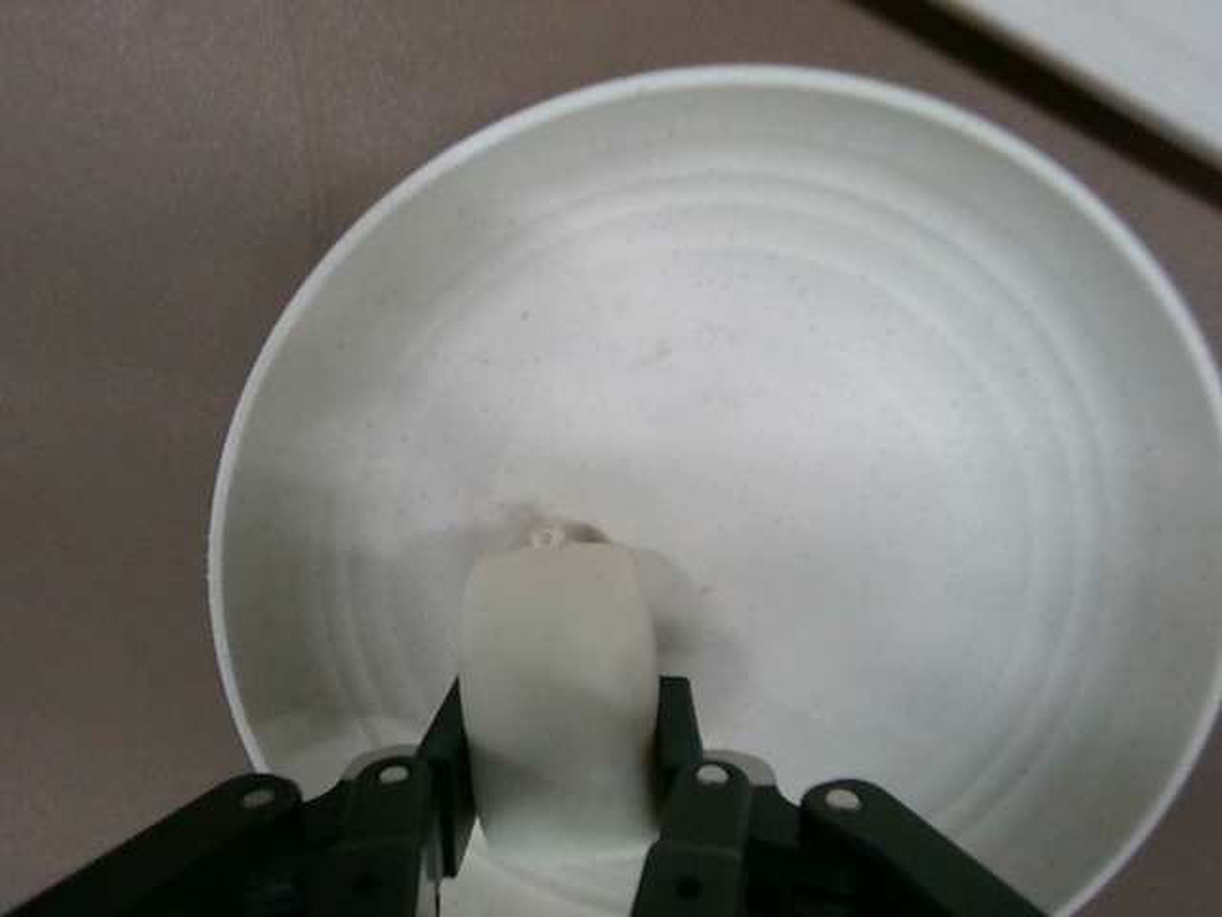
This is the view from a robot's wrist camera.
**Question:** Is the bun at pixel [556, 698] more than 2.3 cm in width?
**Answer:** yes

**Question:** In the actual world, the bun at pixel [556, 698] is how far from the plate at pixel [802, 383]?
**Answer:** 7.8 cm

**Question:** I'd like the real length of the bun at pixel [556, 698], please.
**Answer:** 5.8 cm

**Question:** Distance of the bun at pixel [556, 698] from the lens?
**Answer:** 13.2 cm

